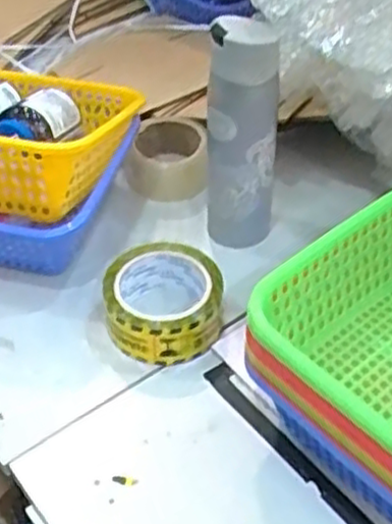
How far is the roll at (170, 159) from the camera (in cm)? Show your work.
Endpoints: (166, 117), (166, 202)
Physical span ≈ 9.6 cm
Span in pixels = 202 - 117 = 85 px
Focal length ≈ 740 px
Depth = focal length · physical span / span in pixels = 740 · 9.6 / 85 = 83.6 cm
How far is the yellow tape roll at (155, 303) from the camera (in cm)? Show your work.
Endpoints: (164, 241), (165, 365)
Physical span ≈ 11.4 cm
Span in pixels = √((165 - 164)² + (365 - 241)²) = 124 px
Depth = focal length · physical span / span in pixels = 740 · 11.4 / 124 = 68.0 cm
